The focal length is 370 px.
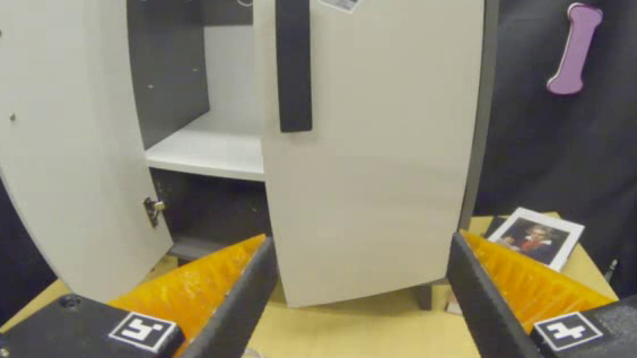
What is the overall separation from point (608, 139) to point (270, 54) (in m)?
1.034

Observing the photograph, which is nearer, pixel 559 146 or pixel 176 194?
pixel 176 194

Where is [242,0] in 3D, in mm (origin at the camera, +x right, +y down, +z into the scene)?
(-161, -388, 620)

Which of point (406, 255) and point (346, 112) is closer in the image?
point (346, 112)

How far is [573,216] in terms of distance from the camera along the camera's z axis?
38.95 inches

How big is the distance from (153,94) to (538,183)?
1045 mm

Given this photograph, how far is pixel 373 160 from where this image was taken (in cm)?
40.1

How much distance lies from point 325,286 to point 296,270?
5.6cm

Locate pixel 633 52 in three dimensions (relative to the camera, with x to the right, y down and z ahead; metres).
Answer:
(0.883, -0.342, 0.667)

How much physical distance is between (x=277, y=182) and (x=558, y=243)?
574 mm

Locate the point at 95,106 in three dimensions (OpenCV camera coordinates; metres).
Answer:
(-0.297, -0.088, 0.404)

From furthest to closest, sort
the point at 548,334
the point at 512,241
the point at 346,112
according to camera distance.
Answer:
the point at 512,241, the point at 346,112, the point at 548,334

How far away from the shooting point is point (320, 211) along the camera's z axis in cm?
42.4

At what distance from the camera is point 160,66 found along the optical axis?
54.2 centimetres

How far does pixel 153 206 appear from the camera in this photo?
573 millimetres

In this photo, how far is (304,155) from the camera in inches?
15.13

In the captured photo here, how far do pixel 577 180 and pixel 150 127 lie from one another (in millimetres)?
1142

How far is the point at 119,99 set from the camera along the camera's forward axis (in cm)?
45.2

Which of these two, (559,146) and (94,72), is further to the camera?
(559,146)

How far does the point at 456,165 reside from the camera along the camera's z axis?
42.0 centimetres

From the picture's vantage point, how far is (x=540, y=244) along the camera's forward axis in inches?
23.99

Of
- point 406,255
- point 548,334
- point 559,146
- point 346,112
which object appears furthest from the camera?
point 559,146

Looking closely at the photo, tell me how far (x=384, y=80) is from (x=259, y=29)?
5.57 inches
